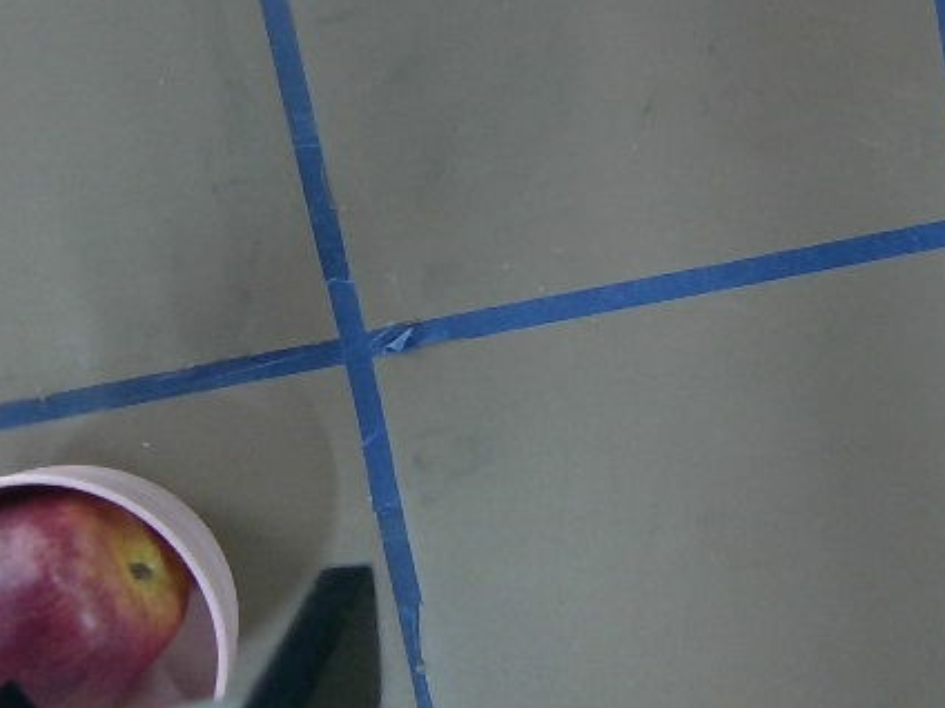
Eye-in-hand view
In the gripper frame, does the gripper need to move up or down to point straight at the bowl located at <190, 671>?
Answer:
Down.
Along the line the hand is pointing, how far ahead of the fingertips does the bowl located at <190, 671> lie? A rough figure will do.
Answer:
20 centimeters.
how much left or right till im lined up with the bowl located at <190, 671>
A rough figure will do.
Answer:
16 centimeters left.
